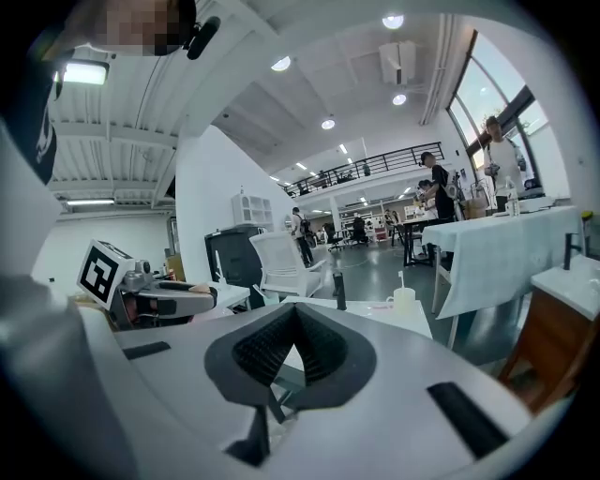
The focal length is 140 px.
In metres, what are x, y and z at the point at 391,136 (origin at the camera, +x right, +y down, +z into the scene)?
(3.872, -4.051, 4.446)

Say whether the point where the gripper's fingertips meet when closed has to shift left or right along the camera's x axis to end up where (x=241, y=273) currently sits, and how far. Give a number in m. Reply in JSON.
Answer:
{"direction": "left", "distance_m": 0.557}

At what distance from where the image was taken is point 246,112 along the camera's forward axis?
4.167m

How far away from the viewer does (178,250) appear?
2486 millimetres

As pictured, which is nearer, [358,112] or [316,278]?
[316,278]

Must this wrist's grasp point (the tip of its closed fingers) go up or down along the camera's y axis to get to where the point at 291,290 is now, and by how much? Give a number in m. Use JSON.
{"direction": "down", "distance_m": 0.366}

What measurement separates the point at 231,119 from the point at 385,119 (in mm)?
6139

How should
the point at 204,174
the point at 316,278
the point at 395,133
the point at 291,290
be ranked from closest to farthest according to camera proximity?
the point at 291,290, the point at 316,278, the point at 204,174, the point at 395,133

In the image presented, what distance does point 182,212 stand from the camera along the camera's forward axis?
1.356 m

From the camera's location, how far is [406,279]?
5.237ft

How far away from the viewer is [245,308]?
1.038 metres

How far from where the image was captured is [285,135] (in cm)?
569.4

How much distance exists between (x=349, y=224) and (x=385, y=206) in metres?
1.969

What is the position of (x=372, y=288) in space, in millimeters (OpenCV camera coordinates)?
(1014, 707, 1693)

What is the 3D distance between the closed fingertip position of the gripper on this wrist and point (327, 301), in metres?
0.690

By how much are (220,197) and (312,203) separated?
459.4 centimetres

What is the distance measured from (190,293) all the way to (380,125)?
7.208m

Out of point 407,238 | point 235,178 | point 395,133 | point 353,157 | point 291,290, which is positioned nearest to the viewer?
point 291,290

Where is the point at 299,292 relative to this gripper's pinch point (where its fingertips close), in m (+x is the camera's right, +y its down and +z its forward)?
(0.028, 0.364, 0.893)

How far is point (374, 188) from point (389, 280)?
4.834 metres

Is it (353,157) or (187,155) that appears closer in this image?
(187,155)

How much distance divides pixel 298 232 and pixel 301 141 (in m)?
4.600

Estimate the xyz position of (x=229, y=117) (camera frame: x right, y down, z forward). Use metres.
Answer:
(-2.552, -4.465, 4.140)

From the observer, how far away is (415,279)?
1500 mm

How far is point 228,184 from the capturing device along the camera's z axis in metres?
2.766

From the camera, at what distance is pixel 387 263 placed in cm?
246.3

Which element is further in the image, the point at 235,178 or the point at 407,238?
the point at 235,178
